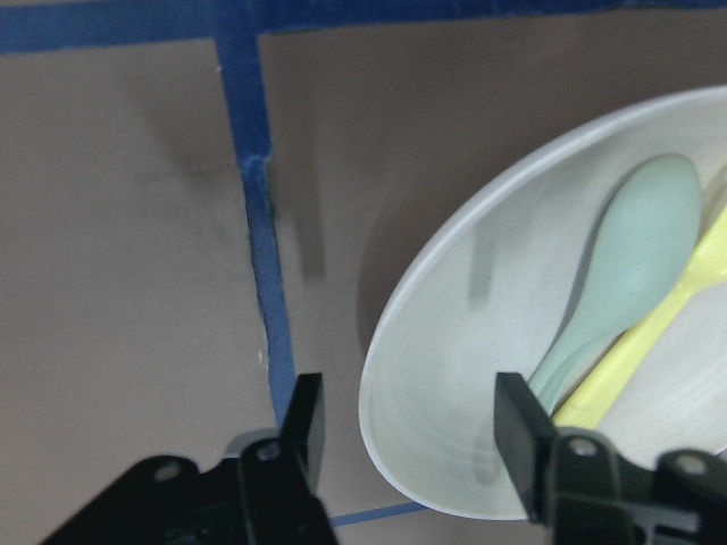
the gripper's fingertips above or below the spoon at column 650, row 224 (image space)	below
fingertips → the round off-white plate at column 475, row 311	2.0 inches
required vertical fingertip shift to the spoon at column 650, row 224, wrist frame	up: 2.0 inches
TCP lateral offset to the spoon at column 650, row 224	right: 3.1 inches
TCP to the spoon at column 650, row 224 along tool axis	1.1 inches
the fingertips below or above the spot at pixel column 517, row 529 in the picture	above
